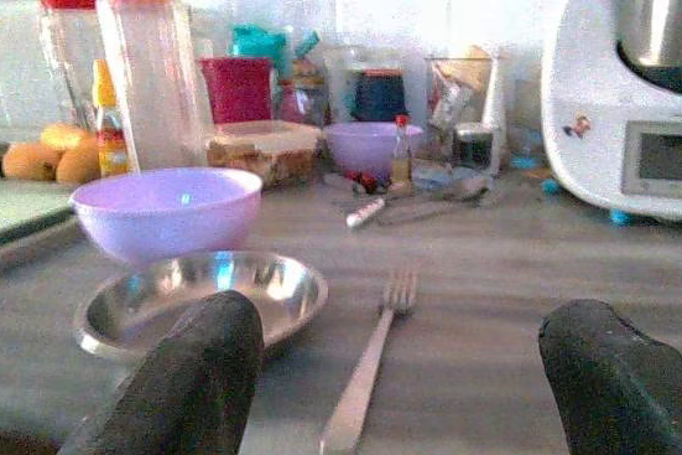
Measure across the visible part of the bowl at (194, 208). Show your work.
Real size ~ 12.9 cm
Opposite edges: (83, 228), (259, 197)
Size in the image = sqrt((259 - 83)**2 + (228 - 197)**2) = 179 px
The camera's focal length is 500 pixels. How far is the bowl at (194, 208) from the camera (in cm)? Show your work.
Distance = focal length * real size / size in the image = 500 * 12.9 / 179 = 36.0 cm
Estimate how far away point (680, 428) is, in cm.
6.2
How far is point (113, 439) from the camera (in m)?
0.059
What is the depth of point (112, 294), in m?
0.307
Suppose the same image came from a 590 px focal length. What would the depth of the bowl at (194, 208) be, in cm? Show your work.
Distance = focal length * real size / size in the image = 590 * 12.9 / 179 = 42.5 cm
